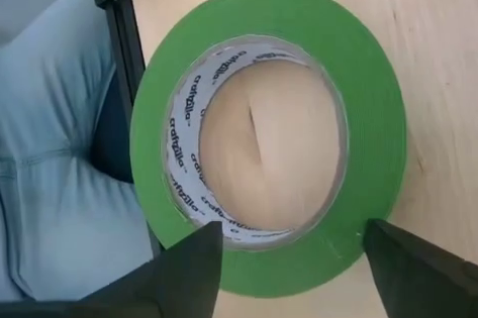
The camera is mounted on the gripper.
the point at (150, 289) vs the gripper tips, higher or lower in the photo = lower
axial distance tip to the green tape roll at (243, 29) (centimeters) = 3.7
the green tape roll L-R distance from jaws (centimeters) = left: 2.0
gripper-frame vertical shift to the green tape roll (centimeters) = up: 6.5
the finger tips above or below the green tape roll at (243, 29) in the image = below
